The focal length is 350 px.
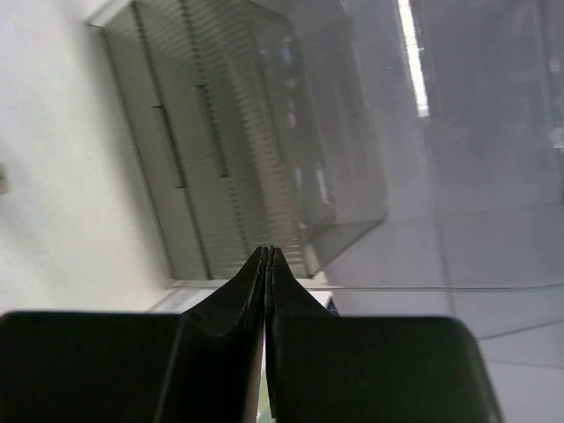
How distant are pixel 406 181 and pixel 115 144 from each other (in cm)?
29.0

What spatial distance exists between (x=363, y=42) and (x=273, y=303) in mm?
341

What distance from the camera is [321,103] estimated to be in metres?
0.393

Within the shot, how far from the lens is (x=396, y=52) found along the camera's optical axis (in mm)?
335

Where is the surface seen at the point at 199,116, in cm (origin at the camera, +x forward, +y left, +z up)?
(26.4, 6.3, 7.7)

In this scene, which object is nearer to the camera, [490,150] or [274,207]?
[274,207]

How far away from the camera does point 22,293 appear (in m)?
0.234

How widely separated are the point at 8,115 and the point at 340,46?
302mm

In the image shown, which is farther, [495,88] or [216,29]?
[495,88]

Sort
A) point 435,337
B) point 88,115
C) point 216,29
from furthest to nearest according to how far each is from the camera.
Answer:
point 88,115
point 216,29
point 435,337

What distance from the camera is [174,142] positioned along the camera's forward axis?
286mm

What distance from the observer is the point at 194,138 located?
0.273 m

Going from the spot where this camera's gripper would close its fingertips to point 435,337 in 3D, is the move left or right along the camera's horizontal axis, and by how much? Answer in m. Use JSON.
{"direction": "right", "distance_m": 0.021}

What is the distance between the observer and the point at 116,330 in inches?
1.29

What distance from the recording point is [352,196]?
0.404m

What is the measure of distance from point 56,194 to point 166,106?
0.355 ft

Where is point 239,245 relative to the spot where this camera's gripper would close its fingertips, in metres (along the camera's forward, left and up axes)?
(0.128, 0.028, -0.006)

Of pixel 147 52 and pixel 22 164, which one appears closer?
pixel 22 164

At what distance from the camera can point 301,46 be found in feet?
1.249

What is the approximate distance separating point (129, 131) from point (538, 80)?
367mm

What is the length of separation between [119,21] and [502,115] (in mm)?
348

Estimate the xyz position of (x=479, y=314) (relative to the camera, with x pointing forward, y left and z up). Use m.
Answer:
(0.528, -0.305, -0.150)

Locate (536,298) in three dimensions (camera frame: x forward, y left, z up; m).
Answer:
(0.475, -0.353, -0.113)

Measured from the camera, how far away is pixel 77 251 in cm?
26.7

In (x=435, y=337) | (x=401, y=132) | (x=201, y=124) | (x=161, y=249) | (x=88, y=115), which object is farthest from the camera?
(x=401, y=132)

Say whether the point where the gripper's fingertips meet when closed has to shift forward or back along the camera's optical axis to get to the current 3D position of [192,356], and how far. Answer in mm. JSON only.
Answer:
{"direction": "back", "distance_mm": 109}

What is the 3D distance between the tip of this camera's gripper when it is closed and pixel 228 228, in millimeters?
134
